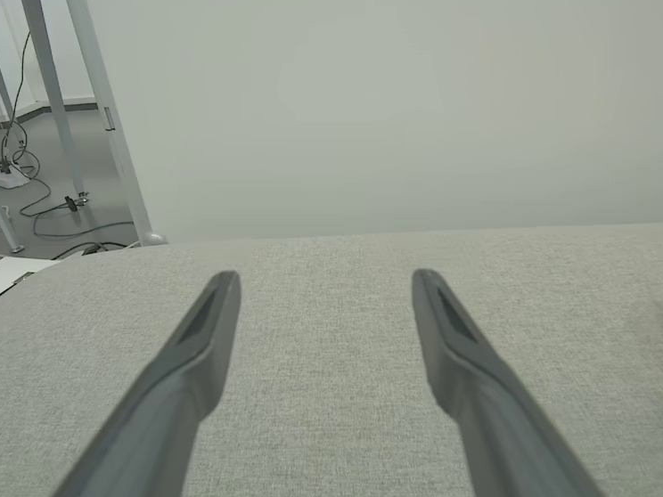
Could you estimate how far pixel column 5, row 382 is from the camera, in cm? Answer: 28.7 centimetres.
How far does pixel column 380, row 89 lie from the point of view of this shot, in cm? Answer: 58.5 centimetres.
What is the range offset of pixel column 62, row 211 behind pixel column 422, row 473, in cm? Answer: 122.1 centimetres.
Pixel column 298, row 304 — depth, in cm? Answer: 33.8 centimetres.
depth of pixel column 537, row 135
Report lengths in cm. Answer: 60.6 centimetres.
